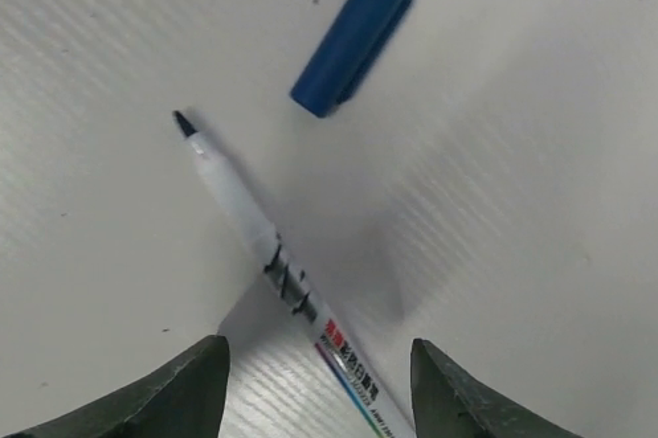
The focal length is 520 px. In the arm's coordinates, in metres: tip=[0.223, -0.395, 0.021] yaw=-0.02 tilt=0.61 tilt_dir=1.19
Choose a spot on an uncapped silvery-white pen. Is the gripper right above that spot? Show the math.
Uncapped silvery-white pen: pixel (295, 289)
Going straight down, the gripper lands at: (338, 340)
Offset right in the picture ≈ -0.013 m
Offset up in the picture ≈ 0.018 m
Picture right, in the arm's axes = (cos(yaw), sin(yaw)) = (cos(-0.02), sin(-0.02)) = (1.000, -0.020)
Picture up, in the arm's axes = (-sin(yaw), cos(yaw)) = (0.020, 1.000)
Move = offset right * picture right + offset up * picture up = -0.013 * (1.000, -0.020) + 0.018 * (0.020, 1.000) = (-0.013, 0.018) m
Goal = tip + move = (0.223, -0.395) + (-0.013, 0.018) = (0.210, -0.377) m
Distance to move = sqrt((-0.013)^2 + 0.018^2) = 0.022 m
Lined up (within 0.02 m)? 0.022 >= 0.02, so no
